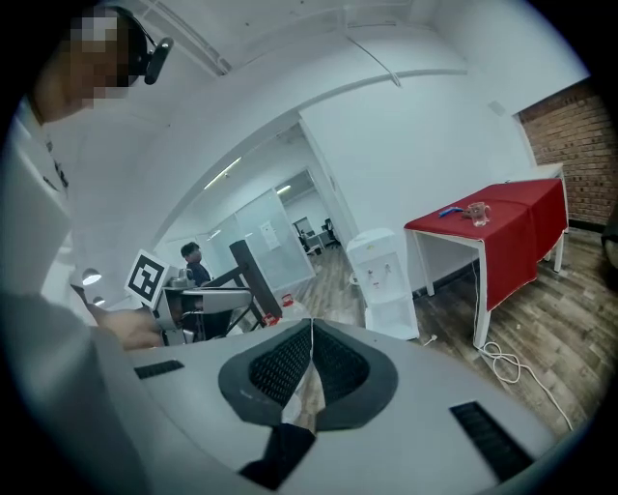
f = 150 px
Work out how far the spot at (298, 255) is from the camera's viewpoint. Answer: 3382 mm
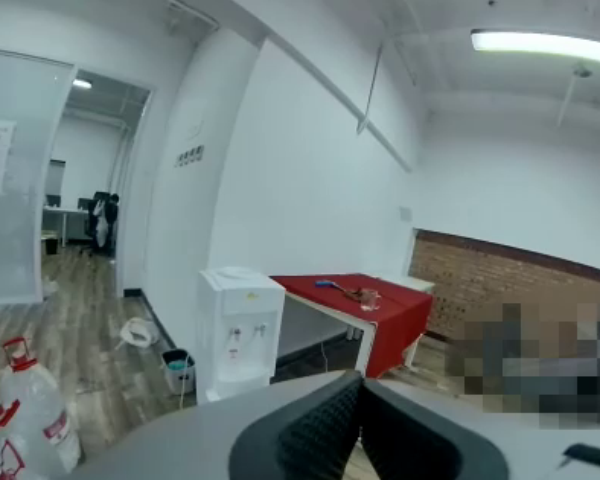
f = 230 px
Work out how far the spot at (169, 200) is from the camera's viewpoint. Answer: 1772 mm
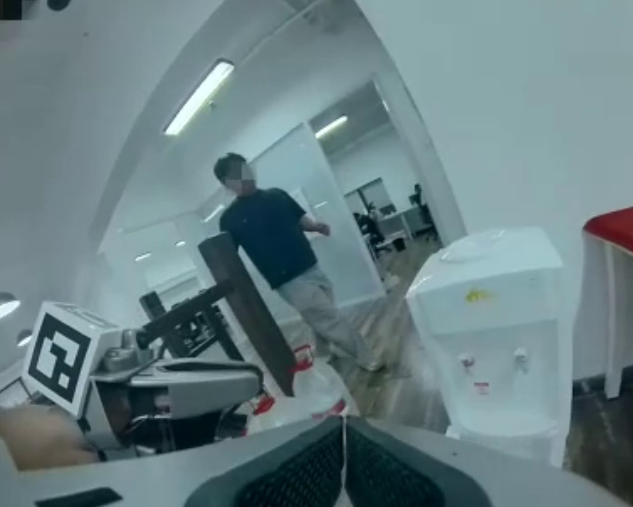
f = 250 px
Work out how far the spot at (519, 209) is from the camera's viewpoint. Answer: 637 mm
